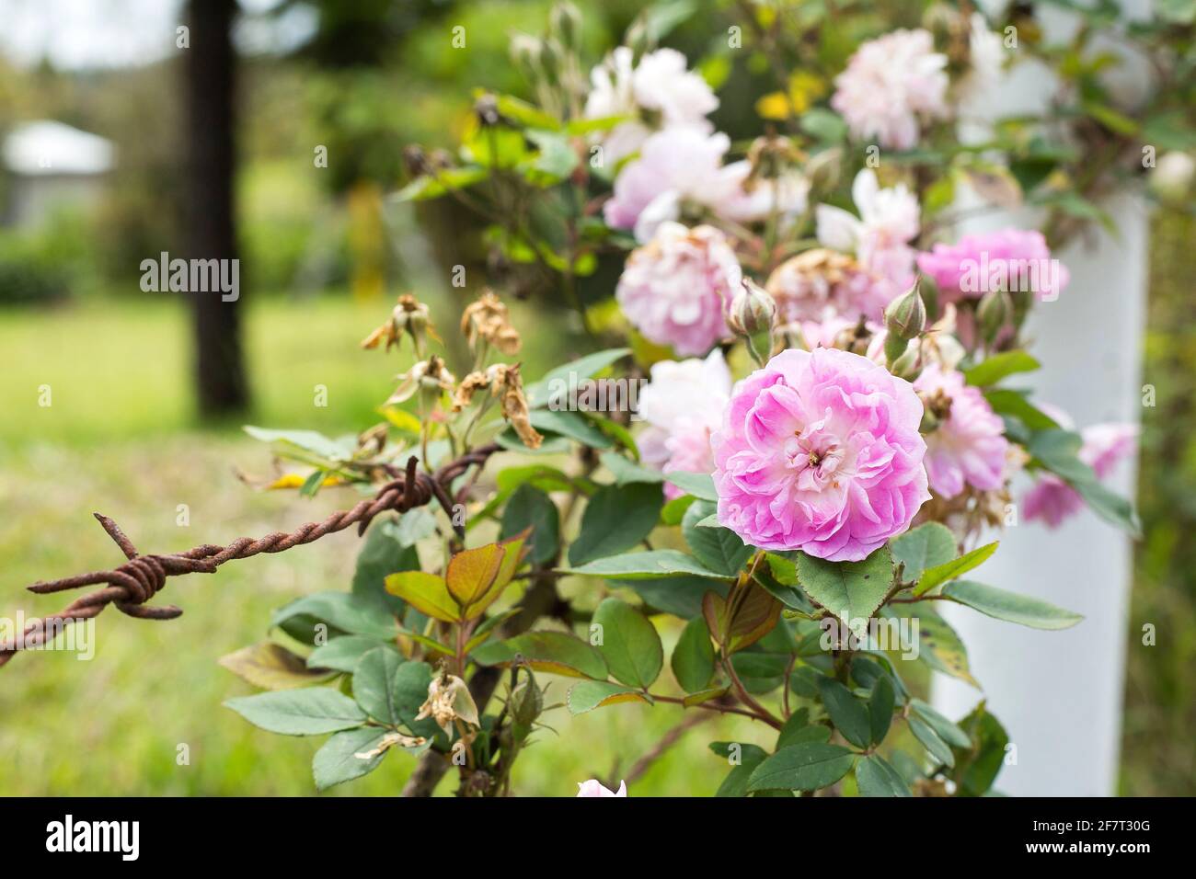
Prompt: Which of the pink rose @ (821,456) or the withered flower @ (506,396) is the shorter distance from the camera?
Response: the pink rose

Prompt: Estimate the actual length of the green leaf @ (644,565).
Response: 5.1 centimetres

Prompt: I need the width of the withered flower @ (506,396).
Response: 2.3 centimetres

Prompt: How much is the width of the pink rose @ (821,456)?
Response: 6.2 centimetres

